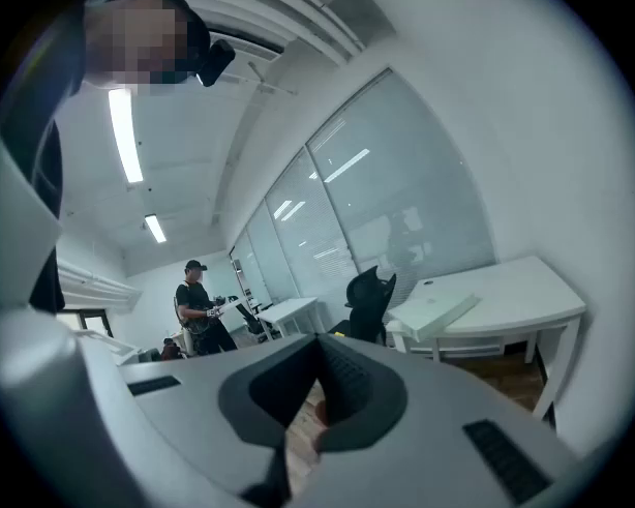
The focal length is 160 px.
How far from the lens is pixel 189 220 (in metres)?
3.595

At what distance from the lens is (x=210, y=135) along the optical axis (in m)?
1.838

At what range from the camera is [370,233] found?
4.052 ft

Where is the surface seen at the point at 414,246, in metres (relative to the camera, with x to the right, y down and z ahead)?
(0.698, -0.054, 1.013)

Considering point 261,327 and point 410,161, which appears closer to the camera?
point 410,161

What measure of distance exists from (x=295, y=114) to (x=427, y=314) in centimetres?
218.0

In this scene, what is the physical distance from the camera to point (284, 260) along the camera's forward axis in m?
2.211

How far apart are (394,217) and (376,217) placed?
0.467 feet

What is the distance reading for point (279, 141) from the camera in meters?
1.712

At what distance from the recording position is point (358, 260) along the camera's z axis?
4.511 ft

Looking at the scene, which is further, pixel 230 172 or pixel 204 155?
pixel 230 172

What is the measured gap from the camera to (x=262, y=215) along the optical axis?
2.406m

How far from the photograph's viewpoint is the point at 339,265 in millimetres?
1528

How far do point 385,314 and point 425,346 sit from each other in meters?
0.468

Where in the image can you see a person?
(195, 306)

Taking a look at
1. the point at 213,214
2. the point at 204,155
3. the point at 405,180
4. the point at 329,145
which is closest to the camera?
the point at 405,180

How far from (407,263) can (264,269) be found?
239.9 centimetres

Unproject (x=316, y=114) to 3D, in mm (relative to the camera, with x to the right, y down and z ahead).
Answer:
(-8, -1405, 1256)

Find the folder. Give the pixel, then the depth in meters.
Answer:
[442, 304], 0.508 meters
